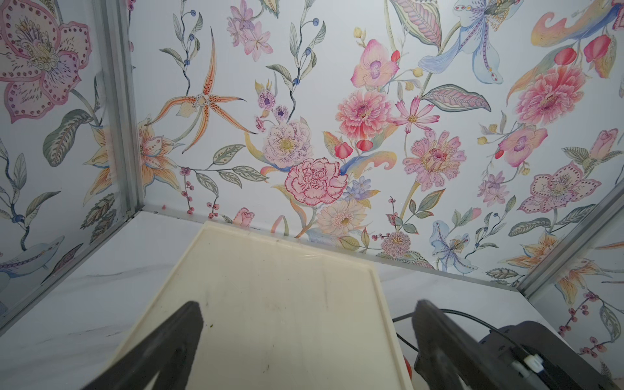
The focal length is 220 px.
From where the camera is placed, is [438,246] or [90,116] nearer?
[90,116]

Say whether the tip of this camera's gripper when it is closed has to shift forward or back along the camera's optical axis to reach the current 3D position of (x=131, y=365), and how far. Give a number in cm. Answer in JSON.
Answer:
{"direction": "back", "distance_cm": 3.4}

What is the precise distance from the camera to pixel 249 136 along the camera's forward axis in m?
0.512

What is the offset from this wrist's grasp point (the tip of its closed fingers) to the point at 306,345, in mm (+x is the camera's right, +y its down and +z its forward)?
(-2, 58, 67)

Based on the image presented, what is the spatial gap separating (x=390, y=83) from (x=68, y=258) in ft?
2.421

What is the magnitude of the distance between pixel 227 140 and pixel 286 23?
25.8 centimetres

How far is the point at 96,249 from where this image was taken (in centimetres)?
43.3

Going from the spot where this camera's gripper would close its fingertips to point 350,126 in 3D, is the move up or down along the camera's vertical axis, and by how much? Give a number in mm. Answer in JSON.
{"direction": "up", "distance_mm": 188}

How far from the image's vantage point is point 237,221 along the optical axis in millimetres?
607

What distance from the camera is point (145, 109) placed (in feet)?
1.580

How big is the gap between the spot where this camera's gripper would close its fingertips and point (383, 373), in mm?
115

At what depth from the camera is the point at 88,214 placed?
1.506 ft

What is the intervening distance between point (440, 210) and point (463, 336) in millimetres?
627

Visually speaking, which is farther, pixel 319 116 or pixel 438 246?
pixel 438 246

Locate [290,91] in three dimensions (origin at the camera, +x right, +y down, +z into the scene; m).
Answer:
(-0.041, -0.200, 0.473)

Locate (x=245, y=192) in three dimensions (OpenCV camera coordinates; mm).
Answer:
(-167, 6, 574)

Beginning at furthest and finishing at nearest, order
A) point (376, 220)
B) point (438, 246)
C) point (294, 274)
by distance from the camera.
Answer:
1. point (438, 246)
2. point (376, 220)
3. point (294, 274)

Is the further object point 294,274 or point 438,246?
point 438,246

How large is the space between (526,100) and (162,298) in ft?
2.367

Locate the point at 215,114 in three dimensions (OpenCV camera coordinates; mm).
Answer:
(-209, -159, 489)

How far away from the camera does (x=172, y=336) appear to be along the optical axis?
75 mm

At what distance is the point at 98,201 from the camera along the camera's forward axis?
18.77 inches

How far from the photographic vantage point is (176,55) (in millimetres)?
439

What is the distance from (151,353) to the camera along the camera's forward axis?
0.215 feet

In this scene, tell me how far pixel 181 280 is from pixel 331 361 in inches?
5.15

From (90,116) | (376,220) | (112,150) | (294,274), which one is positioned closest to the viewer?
(294,274)

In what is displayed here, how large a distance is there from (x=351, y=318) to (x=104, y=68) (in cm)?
58.0
